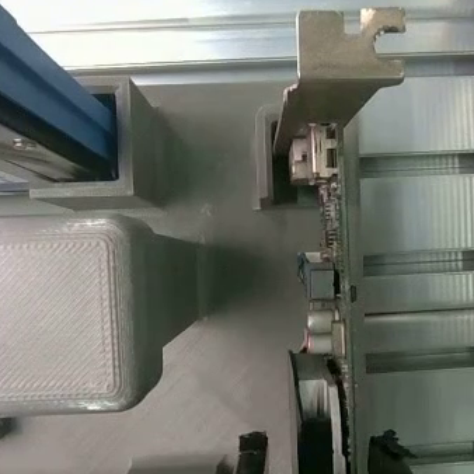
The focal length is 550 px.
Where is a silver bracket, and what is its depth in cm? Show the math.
Location: (342, 72)
Edge pixels: (298, 80), (399, 83)
Size in pixels = √((399 − 298)² + (83 − 80)²) = 101 px
True size ≈ 1.8 cm
Distance = focal length × true size / size in pixels = 550 × 1.8 / 101 = 9.8 cm
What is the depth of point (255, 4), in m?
0.220
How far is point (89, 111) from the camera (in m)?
0.157
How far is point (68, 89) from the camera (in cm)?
14.1
